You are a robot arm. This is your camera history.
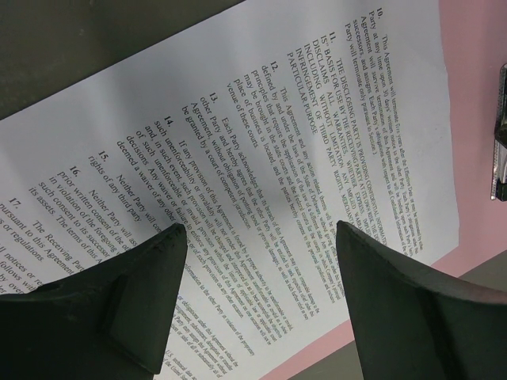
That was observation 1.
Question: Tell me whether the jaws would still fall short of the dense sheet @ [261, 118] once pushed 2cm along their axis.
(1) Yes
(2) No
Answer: 1

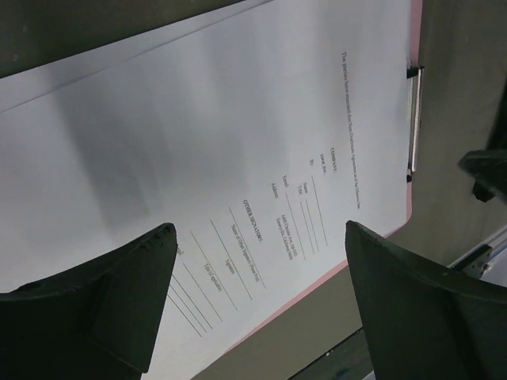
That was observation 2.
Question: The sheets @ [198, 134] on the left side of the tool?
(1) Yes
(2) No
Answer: 1

